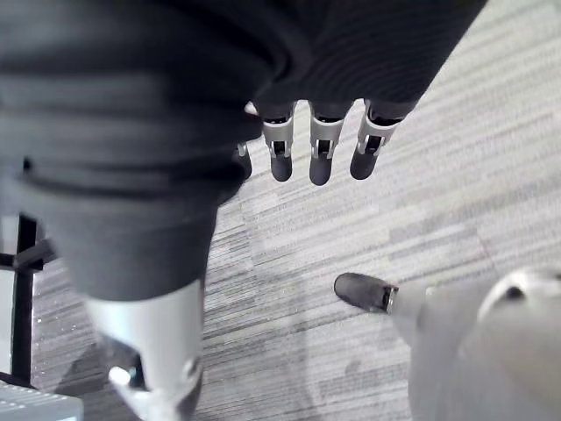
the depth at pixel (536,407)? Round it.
12cm

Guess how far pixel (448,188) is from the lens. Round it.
55cm

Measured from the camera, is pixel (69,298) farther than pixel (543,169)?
yes

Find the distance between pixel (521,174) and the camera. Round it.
51cm

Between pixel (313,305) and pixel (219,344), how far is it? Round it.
23cm

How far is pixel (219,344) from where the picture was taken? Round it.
60cm

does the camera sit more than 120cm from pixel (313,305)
no

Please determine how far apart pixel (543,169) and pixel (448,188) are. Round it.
17cm

